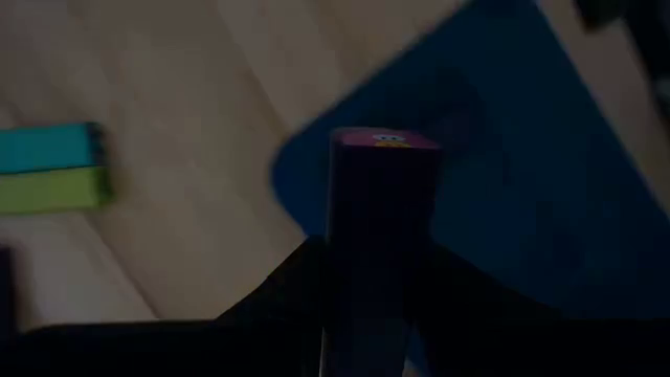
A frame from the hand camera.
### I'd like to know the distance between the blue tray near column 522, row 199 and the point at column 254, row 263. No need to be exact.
0.17 meters

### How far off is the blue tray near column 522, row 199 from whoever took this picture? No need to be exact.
0.21 meters

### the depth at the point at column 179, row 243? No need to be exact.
0.21 meters

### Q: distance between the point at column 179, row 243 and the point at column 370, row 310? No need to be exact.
0.16 meters

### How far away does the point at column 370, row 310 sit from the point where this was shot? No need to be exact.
0.09 meters

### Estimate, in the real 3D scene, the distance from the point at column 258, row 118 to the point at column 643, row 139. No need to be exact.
0.23 meters

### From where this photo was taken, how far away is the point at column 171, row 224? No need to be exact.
0.21 meters

